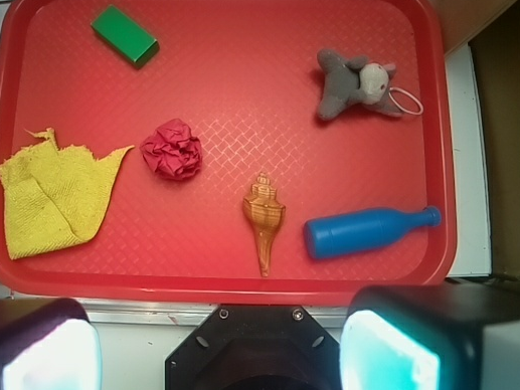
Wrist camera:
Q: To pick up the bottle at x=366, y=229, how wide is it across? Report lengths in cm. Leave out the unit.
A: 3.2
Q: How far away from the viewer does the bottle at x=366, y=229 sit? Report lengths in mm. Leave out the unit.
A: 263
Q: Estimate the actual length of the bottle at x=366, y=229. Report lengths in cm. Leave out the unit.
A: 11.5
